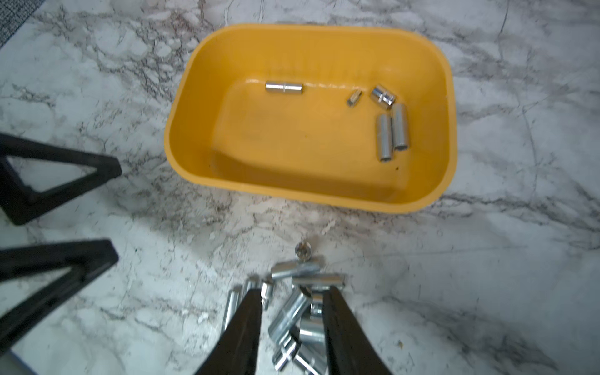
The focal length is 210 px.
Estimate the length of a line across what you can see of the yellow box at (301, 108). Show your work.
Physical size ≈ 24.6 cm
Endpoints: (177, 91), (455, 130)
Size in the image = √((455 - 177)² + (130 - 91)²) = 281 px
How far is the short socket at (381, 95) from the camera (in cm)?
22.7
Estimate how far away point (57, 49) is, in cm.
34.1
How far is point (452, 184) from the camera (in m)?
0.217
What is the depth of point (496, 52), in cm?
26.1
